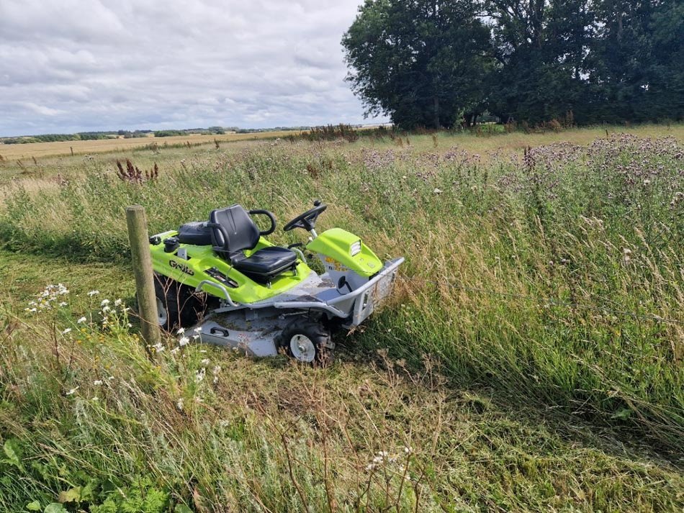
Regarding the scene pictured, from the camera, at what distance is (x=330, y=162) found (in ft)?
31.0

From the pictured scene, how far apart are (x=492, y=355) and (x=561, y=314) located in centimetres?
55

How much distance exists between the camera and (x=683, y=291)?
9.79 feet

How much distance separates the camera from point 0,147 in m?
49.0

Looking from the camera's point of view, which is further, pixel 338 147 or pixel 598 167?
pixel 338 147

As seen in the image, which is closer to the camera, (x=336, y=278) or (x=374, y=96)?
(x=336, y=278)

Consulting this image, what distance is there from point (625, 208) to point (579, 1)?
98.0 ft

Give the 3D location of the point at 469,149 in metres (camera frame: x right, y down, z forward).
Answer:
(3.78, -3.18, 12.98)

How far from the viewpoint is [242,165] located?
30.8 feet

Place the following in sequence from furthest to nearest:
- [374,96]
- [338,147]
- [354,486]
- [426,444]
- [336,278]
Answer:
[374,96] → [338,147] → [336,278] → [426,444] → [354,486]

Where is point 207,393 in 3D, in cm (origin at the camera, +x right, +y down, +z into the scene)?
(-82, 84, 269)

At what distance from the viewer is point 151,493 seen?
1999 millimetres

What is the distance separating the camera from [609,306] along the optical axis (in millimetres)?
3039

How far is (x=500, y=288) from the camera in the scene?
351 centimetres

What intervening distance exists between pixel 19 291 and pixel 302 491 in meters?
5.35

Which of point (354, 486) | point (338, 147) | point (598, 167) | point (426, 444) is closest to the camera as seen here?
point (354, 486)

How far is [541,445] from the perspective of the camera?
2.55 meters

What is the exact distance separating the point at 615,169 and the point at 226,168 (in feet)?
24.1

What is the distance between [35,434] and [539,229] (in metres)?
4.11

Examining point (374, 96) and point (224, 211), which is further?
point (374, 96)

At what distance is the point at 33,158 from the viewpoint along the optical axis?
2648 cm

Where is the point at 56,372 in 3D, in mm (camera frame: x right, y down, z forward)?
(-1770, 719, 2717)

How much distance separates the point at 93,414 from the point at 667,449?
10.5 feet
